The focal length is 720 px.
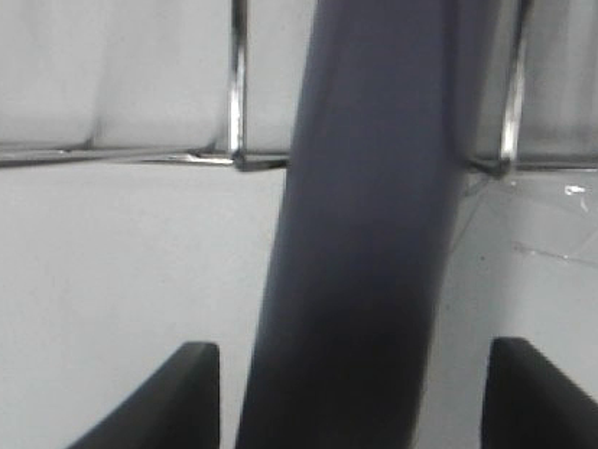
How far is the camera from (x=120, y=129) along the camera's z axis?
0.216 metres

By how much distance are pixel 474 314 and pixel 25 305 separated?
13.9cm

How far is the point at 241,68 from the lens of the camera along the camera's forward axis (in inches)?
8.11

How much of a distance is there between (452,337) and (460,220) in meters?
0.035

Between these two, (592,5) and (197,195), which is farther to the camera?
(197,195)

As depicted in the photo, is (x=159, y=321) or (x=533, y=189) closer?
(x=533, y=189)

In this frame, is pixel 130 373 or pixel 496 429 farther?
pixel 130 373

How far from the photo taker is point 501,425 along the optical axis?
0.108 metres

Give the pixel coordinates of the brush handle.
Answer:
[364,244]

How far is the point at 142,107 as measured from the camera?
21.4 cm

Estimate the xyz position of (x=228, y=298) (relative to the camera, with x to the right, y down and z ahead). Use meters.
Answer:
(-0.021, 0.022, 0.221)

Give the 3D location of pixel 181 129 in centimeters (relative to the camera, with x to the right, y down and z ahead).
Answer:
(-3.4, -2.8, 21.3)

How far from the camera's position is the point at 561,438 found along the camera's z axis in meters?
0.085

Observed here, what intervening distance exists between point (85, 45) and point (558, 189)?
0.141 m

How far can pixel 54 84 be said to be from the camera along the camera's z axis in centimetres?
21.8

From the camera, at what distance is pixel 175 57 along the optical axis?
0.209 m

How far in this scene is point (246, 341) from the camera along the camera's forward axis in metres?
0.223

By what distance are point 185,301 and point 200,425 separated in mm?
120
